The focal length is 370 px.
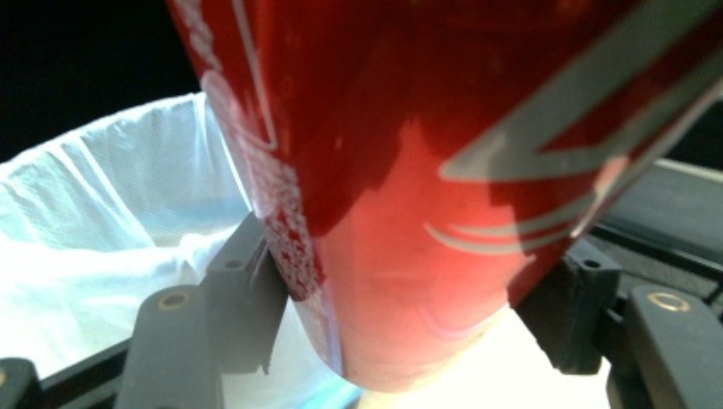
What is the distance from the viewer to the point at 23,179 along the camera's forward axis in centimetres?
23.6

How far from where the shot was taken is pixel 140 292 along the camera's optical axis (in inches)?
5.55

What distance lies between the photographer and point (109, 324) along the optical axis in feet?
0.471

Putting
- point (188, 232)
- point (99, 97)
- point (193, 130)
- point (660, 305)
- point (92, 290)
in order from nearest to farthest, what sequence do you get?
point (660, 305), point (92, 290), point (193, 130), point (188, 232), point (99, 97)

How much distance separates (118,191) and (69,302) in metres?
0.197

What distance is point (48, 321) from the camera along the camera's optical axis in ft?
0.461

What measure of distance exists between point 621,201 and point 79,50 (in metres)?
1.388

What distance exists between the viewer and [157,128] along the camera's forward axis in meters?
0.318

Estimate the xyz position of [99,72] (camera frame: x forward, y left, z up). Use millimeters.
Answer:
(881, 625, 319)

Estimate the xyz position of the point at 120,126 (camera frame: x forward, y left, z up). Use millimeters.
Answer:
(300, 196, 64)

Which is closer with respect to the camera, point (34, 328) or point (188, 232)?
point (34, 328)

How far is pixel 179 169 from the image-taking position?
34.0cm

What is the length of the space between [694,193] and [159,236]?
124.9 cm

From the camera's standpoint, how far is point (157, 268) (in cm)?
14.1

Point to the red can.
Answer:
(410, 171)

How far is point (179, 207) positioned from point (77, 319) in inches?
8.93

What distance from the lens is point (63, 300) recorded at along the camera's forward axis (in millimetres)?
139

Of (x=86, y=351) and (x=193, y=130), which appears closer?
(x=86, y=351)
